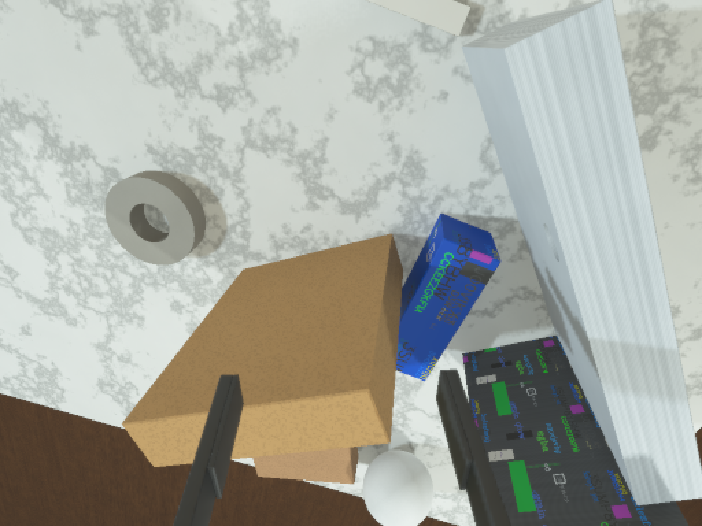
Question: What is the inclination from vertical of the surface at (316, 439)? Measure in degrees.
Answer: 90 deg.

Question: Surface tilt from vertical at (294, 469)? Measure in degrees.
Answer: 90 deg.

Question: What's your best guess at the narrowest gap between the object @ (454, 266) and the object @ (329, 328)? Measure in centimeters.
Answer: 0.6cm.

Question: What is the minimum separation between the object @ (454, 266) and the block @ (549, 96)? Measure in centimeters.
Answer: 2.0cm.

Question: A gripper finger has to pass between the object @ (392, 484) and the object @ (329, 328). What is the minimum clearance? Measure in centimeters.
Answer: 17.6cm.

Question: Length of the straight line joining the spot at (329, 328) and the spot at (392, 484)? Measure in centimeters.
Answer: 22.4cm.

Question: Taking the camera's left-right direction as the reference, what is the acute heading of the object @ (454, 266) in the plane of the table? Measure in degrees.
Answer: 70 deg.

